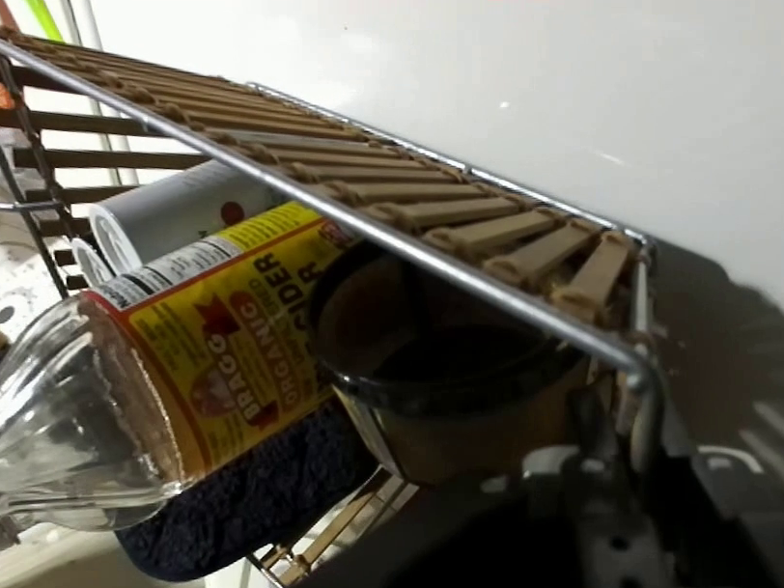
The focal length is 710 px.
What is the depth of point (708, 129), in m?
0.214
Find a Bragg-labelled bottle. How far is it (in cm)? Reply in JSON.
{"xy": [154, 374], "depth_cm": 20.6}
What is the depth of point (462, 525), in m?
0.109
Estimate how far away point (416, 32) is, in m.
0.291
